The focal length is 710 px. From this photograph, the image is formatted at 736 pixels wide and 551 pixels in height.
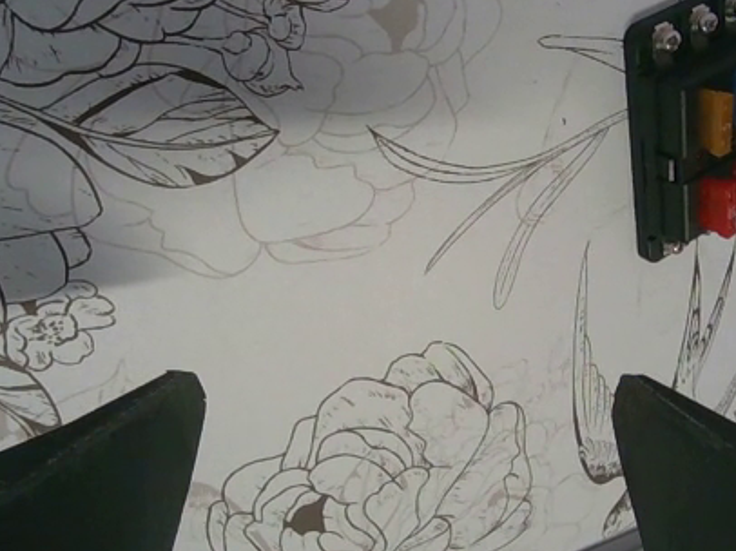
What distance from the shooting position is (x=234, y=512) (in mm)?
216

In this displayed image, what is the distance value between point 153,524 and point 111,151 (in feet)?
0.27

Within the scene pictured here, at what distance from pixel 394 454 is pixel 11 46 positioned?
0.16m

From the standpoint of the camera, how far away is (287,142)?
176 millimetres

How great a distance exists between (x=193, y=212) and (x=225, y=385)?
51 mm

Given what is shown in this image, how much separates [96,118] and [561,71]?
0.13 m

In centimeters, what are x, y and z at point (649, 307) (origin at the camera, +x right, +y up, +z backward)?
(10.9, -1.2, -26.7)

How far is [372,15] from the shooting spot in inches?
6.81

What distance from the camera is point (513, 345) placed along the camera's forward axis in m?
0.24

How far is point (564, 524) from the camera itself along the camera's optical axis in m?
0.30

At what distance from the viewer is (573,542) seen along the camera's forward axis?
31.4 cm

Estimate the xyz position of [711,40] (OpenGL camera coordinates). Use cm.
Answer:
(10.6, 7.2, -21.3)

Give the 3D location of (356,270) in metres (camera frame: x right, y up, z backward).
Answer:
(-0.003, 0.001, -0.201)

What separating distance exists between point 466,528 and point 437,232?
0.425ft

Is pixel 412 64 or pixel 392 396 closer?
pixel 412 64

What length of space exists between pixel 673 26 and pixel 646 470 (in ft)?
0.47

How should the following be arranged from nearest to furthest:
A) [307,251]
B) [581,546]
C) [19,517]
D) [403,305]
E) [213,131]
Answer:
[19,517]
[213,131]
[307,251]
[403,305]
[581,546]

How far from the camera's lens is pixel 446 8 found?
0.18m

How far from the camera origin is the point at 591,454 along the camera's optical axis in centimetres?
28.9

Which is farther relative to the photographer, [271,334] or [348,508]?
[348,508]

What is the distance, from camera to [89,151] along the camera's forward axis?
6.21 inches

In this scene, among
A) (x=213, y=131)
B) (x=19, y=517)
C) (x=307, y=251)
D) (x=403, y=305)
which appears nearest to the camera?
(x=19, y=517)

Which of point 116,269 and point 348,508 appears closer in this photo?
point 116,269
